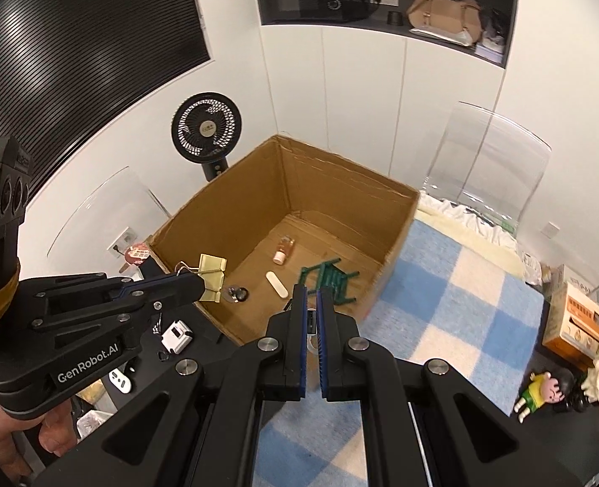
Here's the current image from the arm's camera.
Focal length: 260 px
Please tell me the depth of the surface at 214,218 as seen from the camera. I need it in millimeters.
about 415 millimeters
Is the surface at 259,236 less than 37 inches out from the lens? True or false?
true
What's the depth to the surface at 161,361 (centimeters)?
about 44.1 centimeters
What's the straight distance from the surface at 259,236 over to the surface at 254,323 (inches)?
about 7.3 inches
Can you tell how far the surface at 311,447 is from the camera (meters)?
about 0.337 meters
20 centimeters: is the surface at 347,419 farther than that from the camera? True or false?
true
